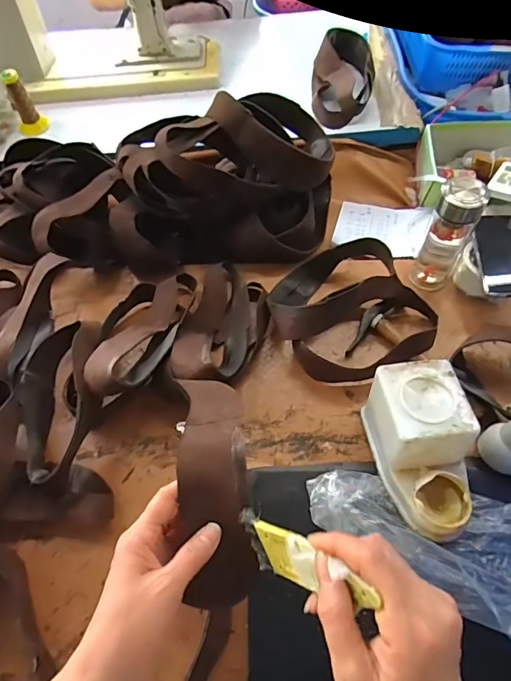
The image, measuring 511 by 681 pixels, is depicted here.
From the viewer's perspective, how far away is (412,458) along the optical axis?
1.844ft

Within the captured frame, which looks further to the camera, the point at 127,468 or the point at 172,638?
the point at 127,468

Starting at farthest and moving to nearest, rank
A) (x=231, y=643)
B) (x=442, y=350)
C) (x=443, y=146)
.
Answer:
(x=443, y=146), (x=442, y=350), (x=231, y=643)

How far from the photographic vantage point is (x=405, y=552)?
1.809 ft

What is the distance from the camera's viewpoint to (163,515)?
0.35 meters

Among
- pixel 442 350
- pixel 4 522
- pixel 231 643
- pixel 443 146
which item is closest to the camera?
pixel 231 643

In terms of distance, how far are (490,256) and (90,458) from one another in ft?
2.35

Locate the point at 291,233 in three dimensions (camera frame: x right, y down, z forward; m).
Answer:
(0.063, -0.189, 0.798)

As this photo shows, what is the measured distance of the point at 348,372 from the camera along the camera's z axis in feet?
2.33

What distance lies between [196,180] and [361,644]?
25.09 inches

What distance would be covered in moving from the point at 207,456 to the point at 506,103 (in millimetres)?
1053

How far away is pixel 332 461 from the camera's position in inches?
25.71

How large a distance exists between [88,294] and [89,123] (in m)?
0.42

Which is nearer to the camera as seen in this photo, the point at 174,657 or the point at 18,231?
the point at 174,657

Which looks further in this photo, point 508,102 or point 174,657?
point 508,102

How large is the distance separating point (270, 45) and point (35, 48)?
0.57 meters

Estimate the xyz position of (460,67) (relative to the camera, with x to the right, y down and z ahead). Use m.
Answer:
(0.442, -0.589, 0.973)

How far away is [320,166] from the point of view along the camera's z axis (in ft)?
2.55

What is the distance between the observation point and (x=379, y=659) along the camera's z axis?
24.2cm

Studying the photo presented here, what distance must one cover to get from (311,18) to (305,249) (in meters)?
0.79

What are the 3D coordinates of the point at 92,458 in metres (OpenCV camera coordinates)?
(-0.244, 0.176, 0.674)

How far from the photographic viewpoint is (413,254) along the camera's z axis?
0.81m

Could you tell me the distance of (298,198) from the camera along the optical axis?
32.04 inches
